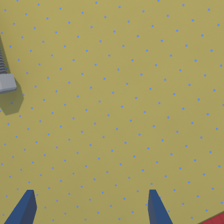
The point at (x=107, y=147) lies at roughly 18 cm from the camera.
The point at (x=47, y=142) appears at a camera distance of 19 cm.
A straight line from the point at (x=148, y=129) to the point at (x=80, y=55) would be 7 cm long.
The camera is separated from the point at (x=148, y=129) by 18 cm.
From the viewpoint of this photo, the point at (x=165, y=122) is 18 cm away.
